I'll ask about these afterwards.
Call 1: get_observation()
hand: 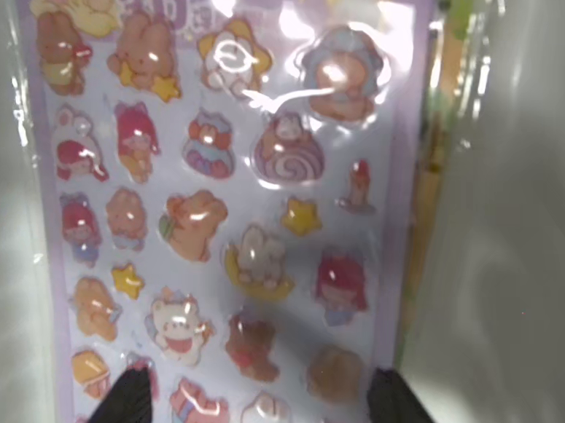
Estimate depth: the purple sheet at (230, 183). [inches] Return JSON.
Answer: {"result_in": 4.1}
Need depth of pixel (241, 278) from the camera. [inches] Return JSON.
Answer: {"result_in": 4.4}
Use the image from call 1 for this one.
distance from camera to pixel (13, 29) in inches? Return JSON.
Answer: {"result_in": 4.3}
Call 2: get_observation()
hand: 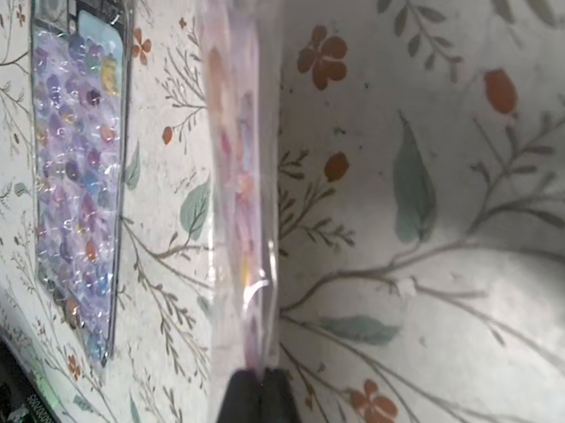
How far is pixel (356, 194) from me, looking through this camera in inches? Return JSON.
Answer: {"result_in": 5.4}
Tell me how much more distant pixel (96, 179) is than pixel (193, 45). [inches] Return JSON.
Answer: {"result_in": 2.8}
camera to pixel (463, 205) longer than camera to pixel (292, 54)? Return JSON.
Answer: {"result": false}
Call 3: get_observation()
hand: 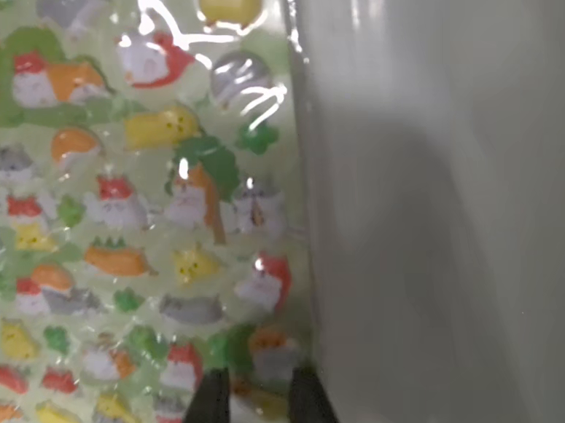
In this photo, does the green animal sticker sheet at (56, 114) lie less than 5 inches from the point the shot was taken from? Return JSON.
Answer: {"result": true}
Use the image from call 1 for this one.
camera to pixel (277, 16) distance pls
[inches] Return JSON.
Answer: {"result_in": 3.4}
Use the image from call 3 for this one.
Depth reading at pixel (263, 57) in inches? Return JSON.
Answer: {"result_in": 2.6}
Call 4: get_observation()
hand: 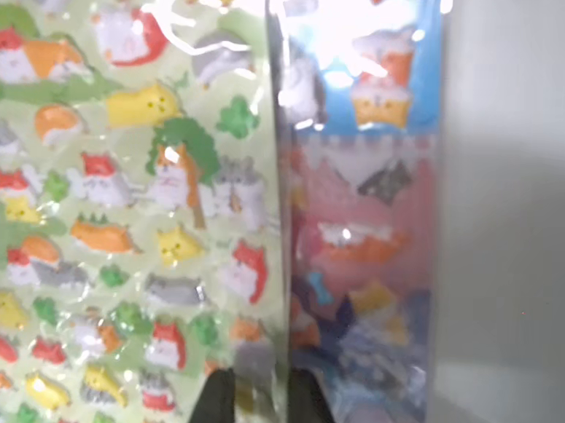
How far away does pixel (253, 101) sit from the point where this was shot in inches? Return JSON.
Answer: {"result_in": 3.2}
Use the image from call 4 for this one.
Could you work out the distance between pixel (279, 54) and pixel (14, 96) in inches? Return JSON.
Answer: {"result_in": 2.0}
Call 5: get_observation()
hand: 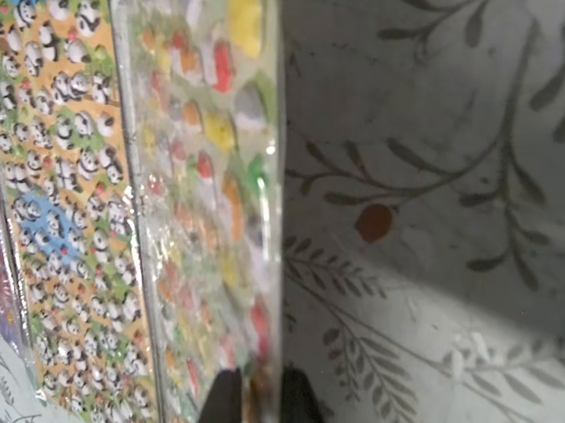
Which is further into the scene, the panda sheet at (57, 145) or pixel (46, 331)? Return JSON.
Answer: {"result": "pixel (46, 331)"}
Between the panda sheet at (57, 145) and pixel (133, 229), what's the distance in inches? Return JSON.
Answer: {"result_in": 1.9}
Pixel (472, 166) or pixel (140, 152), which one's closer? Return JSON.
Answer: {"result": "pixel (472, 166)"}
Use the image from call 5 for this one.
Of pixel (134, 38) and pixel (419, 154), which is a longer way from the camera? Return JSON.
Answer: {"result": "pixel (134, 38)"}
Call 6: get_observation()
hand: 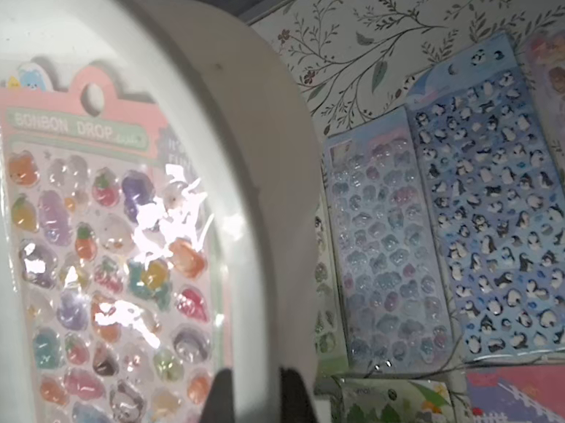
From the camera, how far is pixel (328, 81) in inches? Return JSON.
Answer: {"result_in": 20.2}
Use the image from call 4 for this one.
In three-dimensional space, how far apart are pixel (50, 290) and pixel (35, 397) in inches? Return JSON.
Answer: {"result_in": 1.4}
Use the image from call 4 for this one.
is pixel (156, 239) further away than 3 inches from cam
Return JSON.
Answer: {"result": true}
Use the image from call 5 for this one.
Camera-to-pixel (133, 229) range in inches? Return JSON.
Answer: {"result_in": 6.9}
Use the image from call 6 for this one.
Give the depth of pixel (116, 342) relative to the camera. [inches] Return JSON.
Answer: {"result_in": 6.5}
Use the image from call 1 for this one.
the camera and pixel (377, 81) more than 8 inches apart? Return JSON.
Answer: {"result": false}
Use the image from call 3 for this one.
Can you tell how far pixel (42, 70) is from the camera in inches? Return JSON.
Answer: {"result_in": 2.8}
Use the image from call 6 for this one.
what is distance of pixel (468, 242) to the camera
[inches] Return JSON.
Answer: {"result_in": 15.3}
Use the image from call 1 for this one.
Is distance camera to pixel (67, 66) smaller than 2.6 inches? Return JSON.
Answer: {"result": false}
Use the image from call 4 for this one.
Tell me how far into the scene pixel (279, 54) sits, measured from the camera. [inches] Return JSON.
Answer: {"result_in": 3.1}
